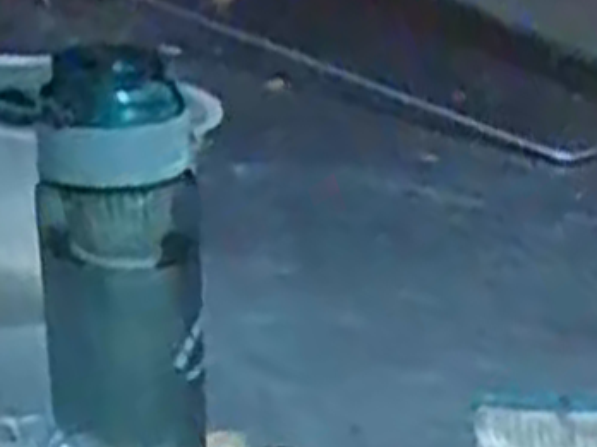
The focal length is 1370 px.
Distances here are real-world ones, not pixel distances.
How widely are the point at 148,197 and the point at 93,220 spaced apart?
1.10 inches

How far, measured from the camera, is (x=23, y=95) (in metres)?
1.158

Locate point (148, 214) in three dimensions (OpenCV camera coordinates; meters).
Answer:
(-0.072, -0.004, 0.659)

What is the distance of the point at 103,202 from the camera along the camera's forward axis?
647 mm

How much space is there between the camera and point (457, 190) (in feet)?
4.025

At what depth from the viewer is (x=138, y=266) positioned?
68.0 centimetres

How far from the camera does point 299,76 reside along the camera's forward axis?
55.02 inches

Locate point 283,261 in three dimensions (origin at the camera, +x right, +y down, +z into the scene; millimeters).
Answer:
(-11, 30, 1077)

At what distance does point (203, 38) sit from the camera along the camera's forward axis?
135.8cm

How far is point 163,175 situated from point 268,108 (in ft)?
2.308

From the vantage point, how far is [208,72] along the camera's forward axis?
52.57 inches

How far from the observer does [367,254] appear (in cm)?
109.4

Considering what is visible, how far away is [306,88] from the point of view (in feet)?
4.520

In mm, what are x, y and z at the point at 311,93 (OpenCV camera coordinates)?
(13, -129, 1363)
